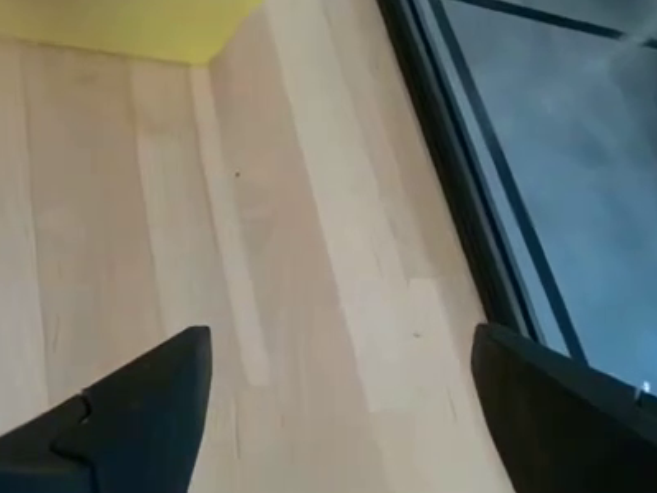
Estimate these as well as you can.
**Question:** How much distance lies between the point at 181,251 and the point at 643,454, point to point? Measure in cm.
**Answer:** Somewhere around 21 cm.

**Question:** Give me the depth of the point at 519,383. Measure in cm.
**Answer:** That's 9 cm.

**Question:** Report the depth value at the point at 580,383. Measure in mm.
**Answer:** Close to 79 mm.

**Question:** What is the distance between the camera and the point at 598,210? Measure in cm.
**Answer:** Roughly 198 cm from the viewpoint.

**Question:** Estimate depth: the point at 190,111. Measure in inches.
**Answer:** Roughly 11 in from the viewpoint.

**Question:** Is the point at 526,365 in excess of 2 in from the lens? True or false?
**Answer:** True

